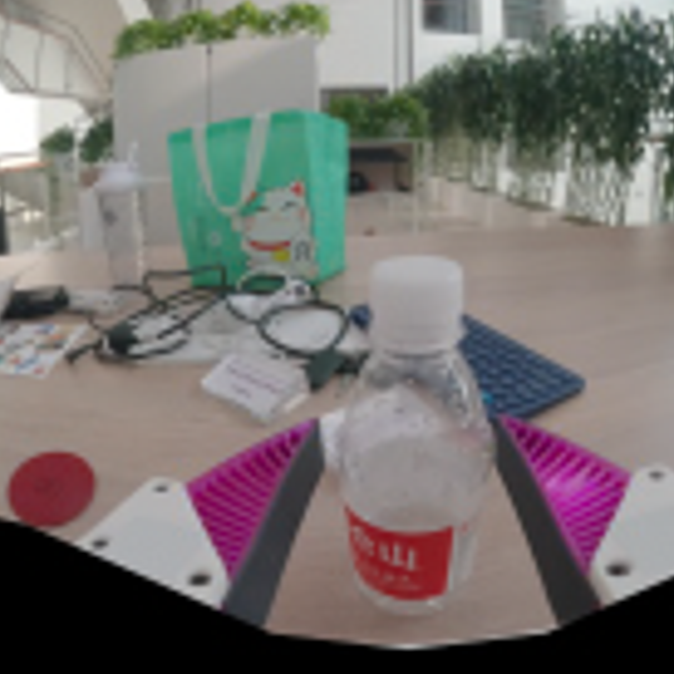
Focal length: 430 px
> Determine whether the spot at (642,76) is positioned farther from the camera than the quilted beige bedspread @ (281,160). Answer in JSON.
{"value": null}
> Any pale desk in view? Answer in JSON.
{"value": true}
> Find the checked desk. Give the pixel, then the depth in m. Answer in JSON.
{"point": null, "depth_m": null}
